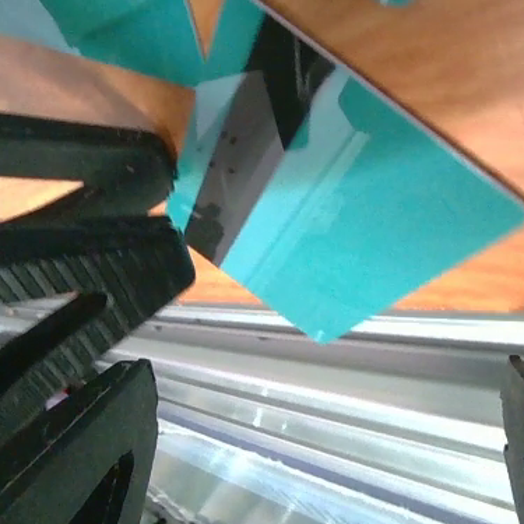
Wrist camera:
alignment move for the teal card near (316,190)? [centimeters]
0.2 cm to the left and 2.9 cm up should do it.
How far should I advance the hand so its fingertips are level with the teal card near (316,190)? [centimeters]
Still 1.9 cm.
